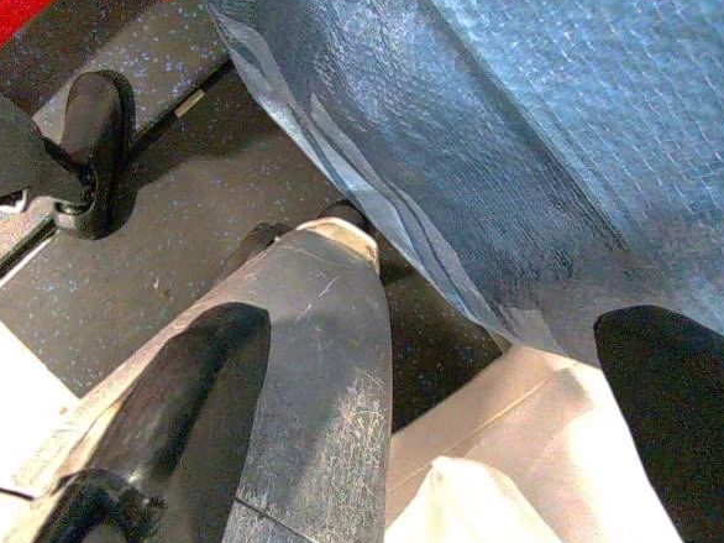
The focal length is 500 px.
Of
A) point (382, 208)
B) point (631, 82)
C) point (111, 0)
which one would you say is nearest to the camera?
point (631, 82)

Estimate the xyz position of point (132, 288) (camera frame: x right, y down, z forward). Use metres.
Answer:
(-0.291, 0.022, 0.638)

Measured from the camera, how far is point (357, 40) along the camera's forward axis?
142 millimetres

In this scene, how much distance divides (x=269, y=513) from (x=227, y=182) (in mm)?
552

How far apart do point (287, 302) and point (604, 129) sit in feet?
0.33

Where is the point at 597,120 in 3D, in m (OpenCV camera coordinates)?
(0.046, -0.029, 0.096)

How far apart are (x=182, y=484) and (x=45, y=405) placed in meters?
0.76

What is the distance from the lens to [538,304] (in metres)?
0.19

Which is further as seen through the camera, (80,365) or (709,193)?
(80,365)

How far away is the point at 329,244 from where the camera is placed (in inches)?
9.59

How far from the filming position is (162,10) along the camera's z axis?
554 millimetres

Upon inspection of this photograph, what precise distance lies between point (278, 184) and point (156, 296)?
0.21 meters

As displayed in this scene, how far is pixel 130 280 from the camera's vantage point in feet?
2.08

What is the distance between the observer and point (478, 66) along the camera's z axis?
0.11m

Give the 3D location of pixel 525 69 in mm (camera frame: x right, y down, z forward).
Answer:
(33, -40, 98)

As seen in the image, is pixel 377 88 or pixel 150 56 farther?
pixel 150 56

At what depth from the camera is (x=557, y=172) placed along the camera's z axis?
11.6 centimetres

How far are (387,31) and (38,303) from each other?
26.43 inches

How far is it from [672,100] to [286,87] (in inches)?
7.61

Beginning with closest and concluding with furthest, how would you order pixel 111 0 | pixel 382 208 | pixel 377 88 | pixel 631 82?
pixel 631 82, pixel 377 88, pixel 382 208, pixel 111 0

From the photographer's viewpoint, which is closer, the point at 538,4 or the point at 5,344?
the point at 538,4

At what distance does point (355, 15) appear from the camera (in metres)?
0.14

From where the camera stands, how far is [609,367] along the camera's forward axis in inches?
3.83
